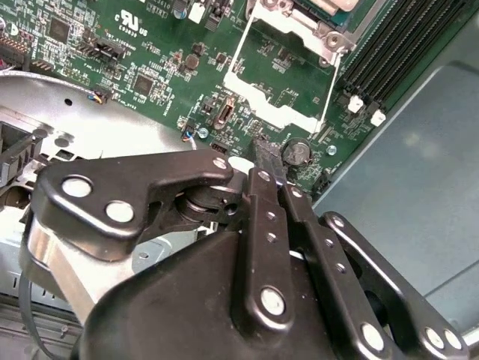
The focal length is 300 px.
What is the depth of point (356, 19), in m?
0.179
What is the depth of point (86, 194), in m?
0.069
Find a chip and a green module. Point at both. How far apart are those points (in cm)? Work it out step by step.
Chip: pixel (58, 31), depth ≈ 18.3 cm
Green module: pixel (157, 56), depth ≈ 19.3 cm
Gap in the image plane ≈ 6.1 cm
Depth gap = 19.3 − 18.3 = 1.0 cm
Straight-line distance = √(gap in the image plane² + depth gap²) = √(6.1² + 1.0²) = 6.2 cm
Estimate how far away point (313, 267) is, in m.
0.089
